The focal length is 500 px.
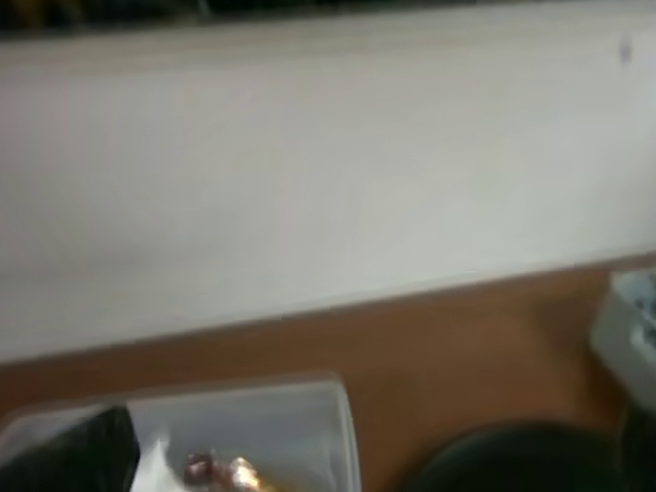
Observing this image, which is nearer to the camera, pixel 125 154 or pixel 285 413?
pixel 285 413

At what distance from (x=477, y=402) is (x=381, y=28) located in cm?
44.5

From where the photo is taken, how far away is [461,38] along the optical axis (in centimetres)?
57.3

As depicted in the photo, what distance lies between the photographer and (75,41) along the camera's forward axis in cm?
52.5

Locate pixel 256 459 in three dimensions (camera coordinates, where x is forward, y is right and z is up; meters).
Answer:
(0.527, -0.074, -0.225)

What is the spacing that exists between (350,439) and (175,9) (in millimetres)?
467

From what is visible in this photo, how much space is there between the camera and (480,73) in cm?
59.6

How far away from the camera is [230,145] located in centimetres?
60.4

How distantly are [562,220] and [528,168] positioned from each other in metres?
0.12

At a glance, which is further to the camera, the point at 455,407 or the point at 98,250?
the point at 98,250

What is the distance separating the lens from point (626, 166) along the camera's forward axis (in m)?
0.69

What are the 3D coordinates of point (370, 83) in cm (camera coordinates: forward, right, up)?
(58.5, 5.1, 19.3)

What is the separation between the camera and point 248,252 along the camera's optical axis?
682 mm

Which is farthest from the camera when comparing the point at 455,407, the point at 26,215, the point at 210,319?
the point at 210,319

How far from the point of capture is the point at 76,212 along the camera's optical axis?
623mm

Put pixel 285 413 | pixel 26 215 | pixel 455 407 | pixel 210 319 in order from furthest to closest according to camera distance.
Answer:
pixel 210 319
pixel 26 215
pixel 455 407
pixel 285 413

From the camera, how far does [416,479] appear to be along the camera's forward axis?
0.47 m

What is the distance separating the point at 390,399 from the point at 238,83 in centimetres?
40.5

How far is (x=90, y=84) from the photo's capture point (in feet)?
1.81

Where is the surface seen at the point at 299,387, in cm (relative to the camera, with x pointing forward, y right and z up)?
(47.9, -2.7, -13.6)

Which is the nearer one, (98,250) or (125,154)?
(125,154)

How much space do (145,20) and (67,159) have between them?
7.03 inches

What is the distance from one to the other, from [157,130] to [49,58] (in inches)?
4.68
